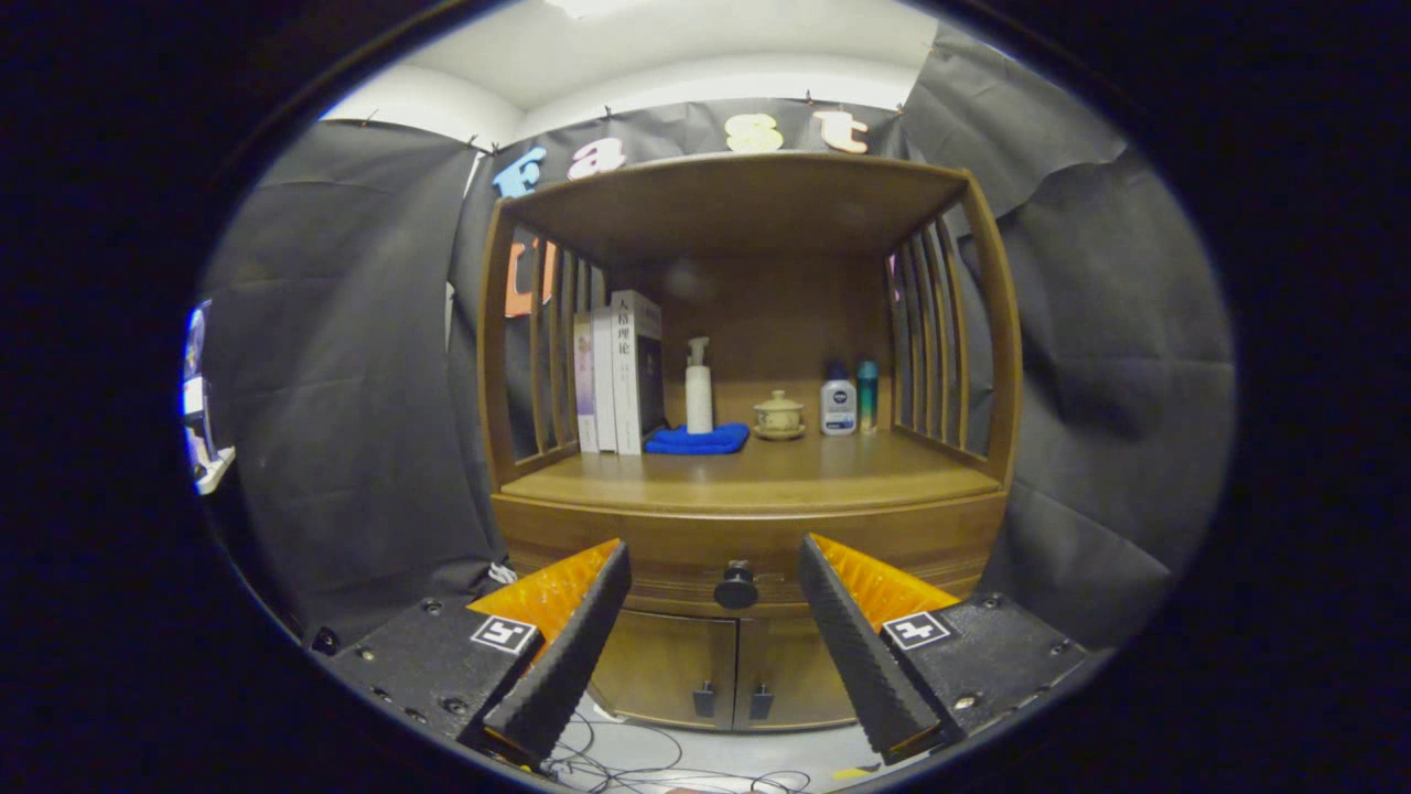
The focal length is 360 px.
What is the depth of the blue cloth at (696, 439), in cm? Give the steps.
True size: about 14.4 cm
Edges: (646, 443), (747, 437)
Size in the image = sqrt((747 - 646)^2 + (443 - 437)^2) = 101 px
Depth = focal length * true size / size in the image = 360 * 14.4 / 101 = 51.3 cm
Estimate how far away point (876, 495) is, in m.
0.282
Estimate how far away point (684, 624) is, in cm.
26.6
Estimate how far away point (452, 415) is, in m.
0.897
